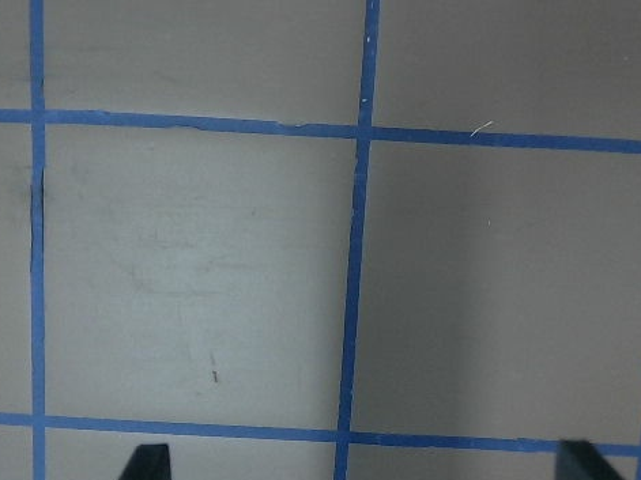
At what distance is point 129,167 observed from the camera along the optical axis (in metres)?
0.467

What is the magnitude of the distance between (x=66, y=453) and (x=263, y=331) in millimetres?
188

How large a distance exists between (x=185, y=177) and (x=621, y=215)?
32.8cm

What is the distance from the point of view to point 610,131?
1.528 ft

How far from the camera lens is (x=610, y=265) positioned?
48.2 cm

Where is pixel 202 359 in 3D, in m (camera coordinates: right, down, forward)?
(-0.092, 0.093, 0.490)

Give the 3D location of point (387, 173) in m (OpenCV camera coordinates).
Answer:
(0.050, -0.050, 0.469)

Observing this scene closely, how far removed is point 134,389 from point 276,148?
0.719ft

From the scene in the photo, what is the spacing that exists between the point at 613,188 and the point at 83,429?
0.448 metres

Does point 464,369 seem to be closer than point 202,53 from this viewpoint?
No

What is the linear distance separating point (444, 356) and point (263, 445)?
0.522 feet

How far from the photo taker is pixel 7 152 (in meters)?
0.464

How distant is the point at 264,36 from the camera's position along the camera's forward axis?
0.453 metres

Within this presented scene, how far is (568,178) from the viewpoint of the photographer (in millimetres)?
471

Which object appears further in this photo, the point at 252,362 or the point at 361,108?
the point at 252,362

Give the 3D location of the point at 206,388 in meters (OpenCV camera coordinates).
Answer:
(-0.090, 0.116, 0.494)

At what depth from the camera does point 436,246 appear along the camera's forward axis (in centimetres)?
47.8

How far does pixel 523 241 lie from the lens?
1.568 feet

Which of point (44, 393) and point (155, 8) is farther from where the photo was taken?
point (44, 393)

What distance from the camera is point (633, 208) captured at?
47.5cm

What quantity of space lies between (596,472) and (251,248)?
36.7 cm
